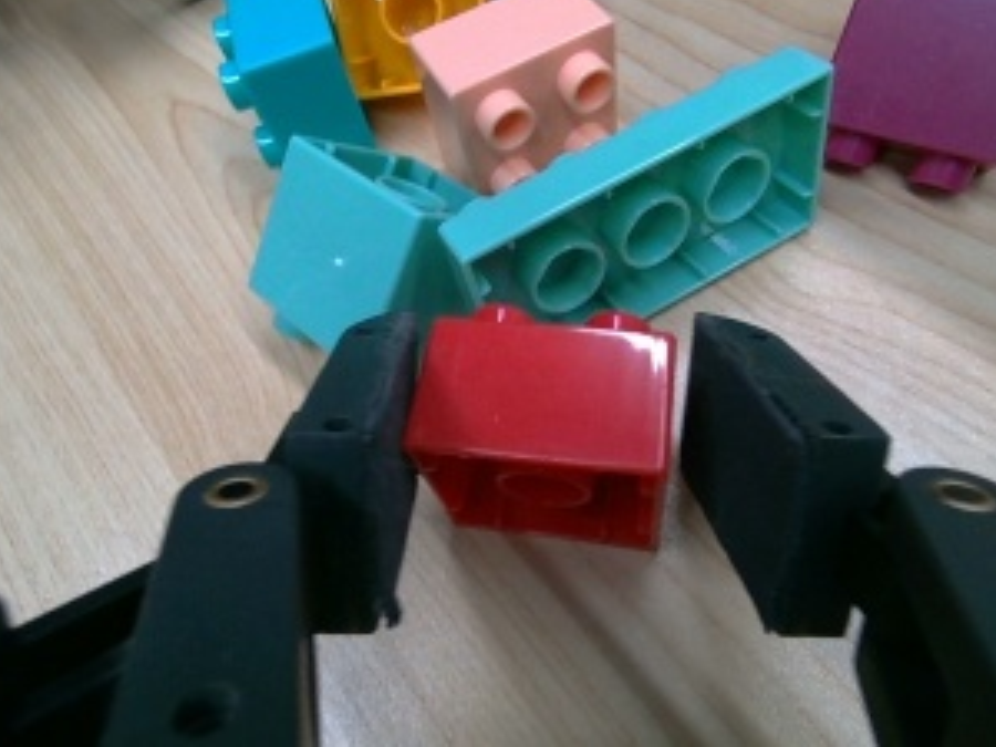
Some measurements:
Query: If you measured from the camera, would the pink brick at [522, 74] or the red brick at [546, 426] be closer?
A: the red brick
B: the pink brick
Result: A: the red brick
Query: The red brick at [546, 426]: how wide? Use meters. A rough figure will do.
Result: 0.03m
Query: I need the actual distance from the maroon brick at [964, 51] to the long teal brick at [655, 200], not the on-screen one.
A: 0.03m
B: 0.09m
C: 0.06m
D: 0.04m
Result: C: 0.06m
